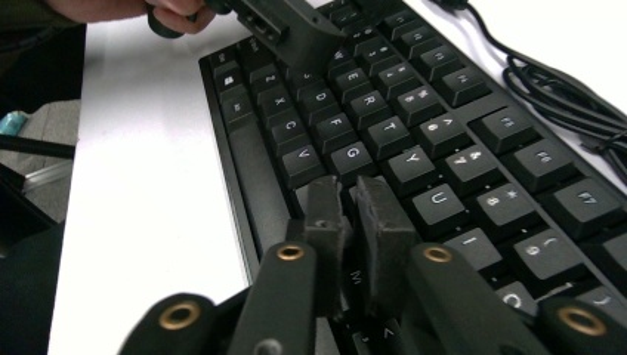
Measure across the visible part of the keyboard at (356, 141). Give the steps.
Actual span ≈ 16.7 cm
Opposite edges: (212, 120), (606, 180)
Span in the image = sqrt((606 - 212)^2 + (180 - 120)^2) = 399 px
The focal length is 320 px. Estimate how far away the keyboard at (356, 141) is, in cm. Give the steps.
Depth = focal length * actual span / span in the image = 320 * 16.7 / 399 = 13.4 cm
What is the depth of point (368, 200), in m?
0.085
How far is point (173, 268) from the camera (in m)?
0.142
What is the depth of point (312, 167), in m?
0.135
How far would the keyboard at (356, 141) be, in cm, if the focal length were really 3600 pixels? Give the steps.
Depth = focal length * actual span / span in the image = 3600 * 16.7 / 399 = 150.7 cm
